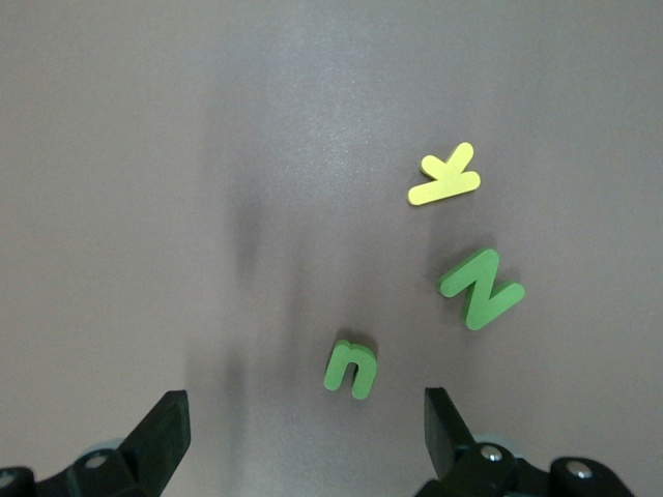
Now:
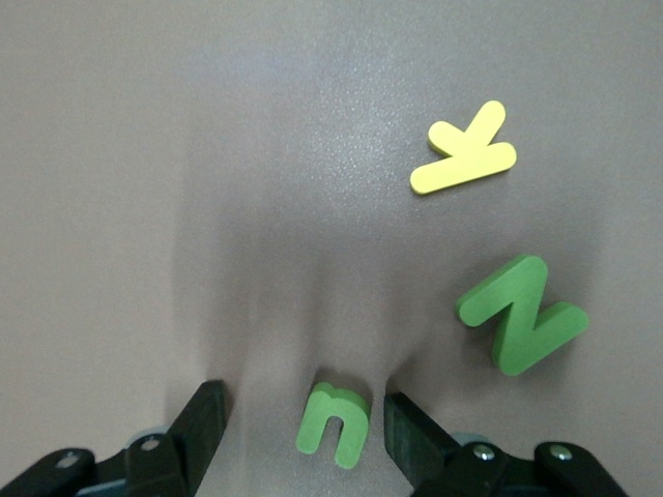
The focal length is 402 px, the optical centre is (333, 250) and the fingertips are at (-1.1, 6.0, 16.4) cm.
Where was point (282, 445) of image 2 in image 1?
[313, 384]
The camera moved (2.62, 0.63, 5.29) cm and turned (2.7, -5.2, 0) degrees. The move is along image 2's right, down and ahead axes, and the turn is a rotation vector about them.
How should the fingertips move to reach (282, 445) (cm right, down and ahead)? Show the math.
Match in image 1: (313, 384)
Lens distortion: small
Corrected for the turn = (313, 384) rotated by (-2.7, 5.2, 0) degrees = (349, 405)
Parallax in x = 349 - 282 = 67 px
Pixels from centre = 349 - 333 = 16 px
Depth = (focal length × move right - pixels from centre × move ahead) / parallax = (402 × 2.62 - 16 × 5.29) / 67 = (1053.24 - 84.64) / 67 = 968.6 / 67 = 14.5 cm
Right of the camera = (x - centre x) × depth / focal length = (282 - 333) × 14.5 / 402 = -1.8 cm
Down from the camera = (y - centre y) × depth / focal length = (445 - 250) × 14.5 / 402 = 7.0 cm
From the fingertips = (right, down, depth) - fingertips = (-1.8, 7.0, 14.5) - (-1.1, 6.0, 16.4) = (-0.7, 1.0, -1.9) cm
Would the fingertips close on that exact spot? yes
